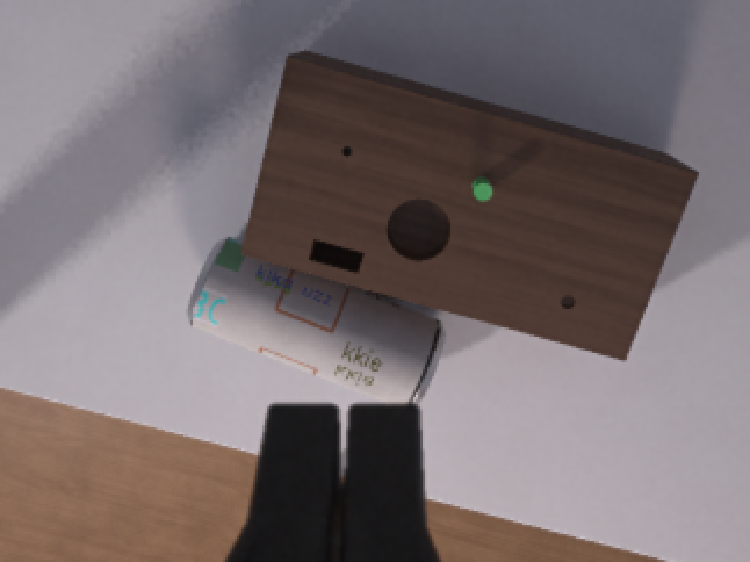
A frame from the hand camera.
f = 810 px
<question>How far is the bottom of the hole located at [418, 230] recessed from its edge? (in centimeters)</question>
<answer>1.4 cm.</answer>
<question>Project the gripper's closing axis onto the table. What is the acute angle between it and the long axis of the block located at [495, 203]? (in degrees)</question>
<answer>15°.</answer>
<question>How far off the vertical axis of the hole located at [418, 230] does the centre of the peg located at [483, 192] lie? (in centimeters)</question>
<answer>3.8 cm.</answer>
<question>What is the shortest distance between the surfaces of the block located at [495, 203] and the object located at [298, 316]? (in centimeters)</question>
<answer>0.6 cm.</answer>
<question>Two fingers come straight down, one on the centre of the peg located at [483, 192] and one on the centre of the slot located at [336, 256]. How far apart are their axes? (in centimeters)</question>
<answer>8.0 cm.</answer>
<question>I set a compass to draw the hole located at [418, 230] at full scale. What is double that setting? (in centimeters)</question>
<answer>3.2 cm.</answer>
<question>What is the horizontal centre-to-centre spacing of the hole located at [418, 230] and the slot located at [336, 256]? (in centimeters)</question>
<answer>4.3 cm.</answer>
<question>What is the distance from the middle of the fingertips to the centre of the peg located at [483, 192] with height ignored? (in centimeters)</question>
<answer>4.2 cm.</answer>
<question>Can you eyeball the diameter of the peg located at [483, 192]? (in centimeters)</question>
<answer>0.8 cm.</answer>
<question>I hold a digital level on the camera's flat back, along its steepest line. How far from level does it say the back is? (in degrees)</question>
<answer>19°.</answer>
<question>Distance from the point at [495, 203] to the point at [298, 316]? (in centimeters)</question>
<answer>11.8 cm.</answer>
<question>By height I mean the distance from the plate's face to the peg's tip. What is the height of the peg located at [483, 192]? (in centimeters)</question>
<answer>1.5 cm.</answer>
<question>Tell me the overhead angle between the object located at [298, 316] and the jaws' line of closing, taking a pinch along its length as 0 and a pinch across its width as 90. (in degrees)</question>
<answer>22°.</answer>
